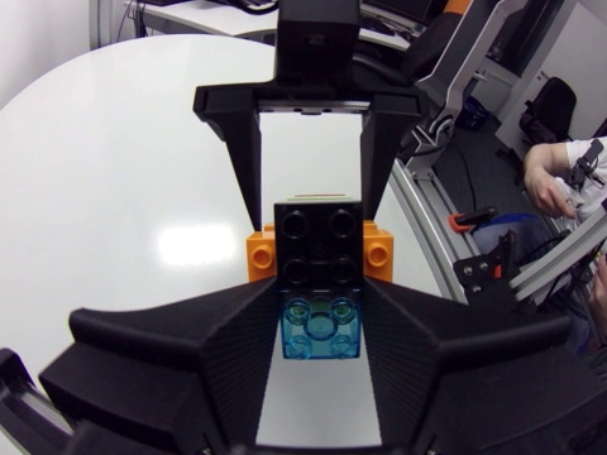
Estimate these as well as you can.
depth check: the surface at column 328, row 161 vs the surface at column 386, row 264, which is farther The surface at column 328, row 161.
Is it more than 4.3 cm from the camera to the surface at column 312, row 224? Yes or no? Yes.
Which is at a greater distance from the camera, the surface at column 423, row 168 or the surface at column 361, row 431? The surface at column 423, row 168.
How much more distant than the surface at column 434, row 276 is the surface at column 130, row 12? 43.2 cm.
how far the surface at column 434, row 276 from the surface at column 361, row 431 23.9 cm.
